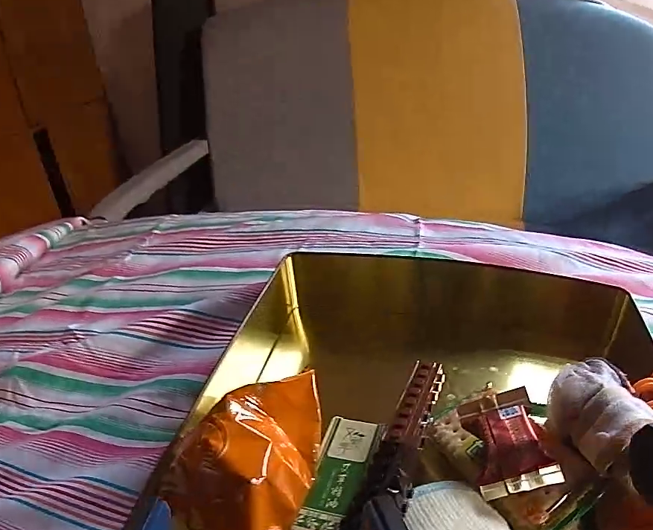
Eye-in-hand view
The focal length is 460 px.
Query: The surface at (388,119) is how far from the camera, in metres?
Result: Around 0.985 m.
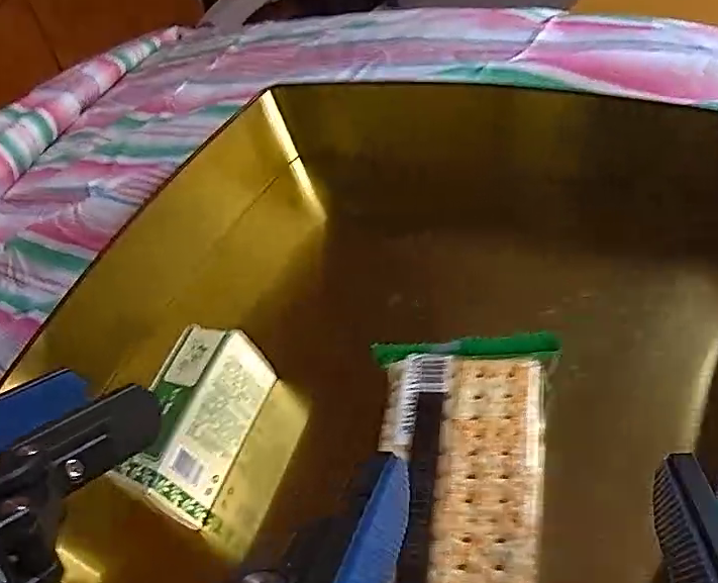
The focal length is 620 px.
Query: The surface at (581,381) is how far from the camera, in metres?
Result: Around 0.208 m.
